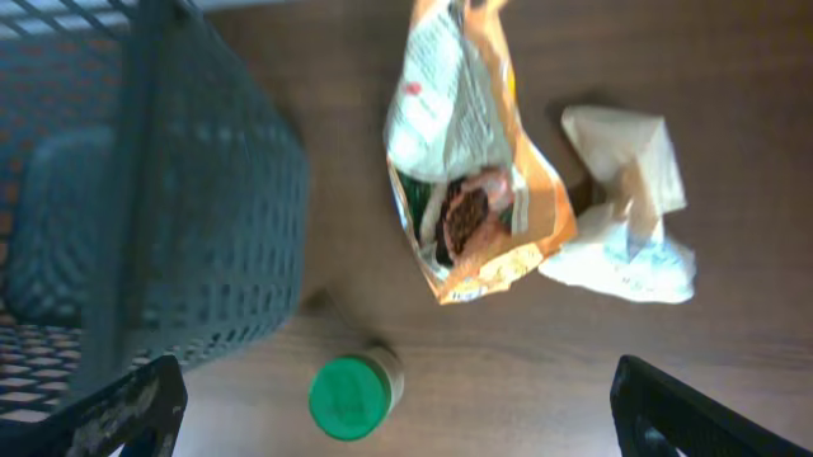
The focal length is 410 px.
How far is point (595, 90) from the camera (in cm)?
41.8
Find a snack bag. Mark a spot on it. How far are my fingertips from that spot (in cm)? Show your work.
Where the fingertips would meet: at (401, 378), depth ≈ 9.5 cm
Snack bag: at (623, 259), depth ≈ 33.9 cm
Ahead = object depth - fingertip depth = 33.9 - 9.5 = 24.4 cm
Right of the fingertips ≈ 18.2 cm
Down from the fingertips ≈ -0.8 cm
Distance = √(ahead² + right² + down²) = √(24.4² + 18.2² + (-0.8)²) = 30.5 cm
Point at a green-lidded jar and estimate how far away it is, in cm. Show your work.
Position in the image: (357, 389)
Edges: (328, 363), (384, 419)
Size in pixels = √((384 - 328)² + (419 - 363)²) = 79 px
True size ≈ 6.3 cm
Distance = focal length × true size / size in pixels = 410 × 6.3 / 79 = 32.7 cm
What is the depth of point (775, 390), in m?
0.348
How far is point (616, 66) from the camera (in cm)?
41.8
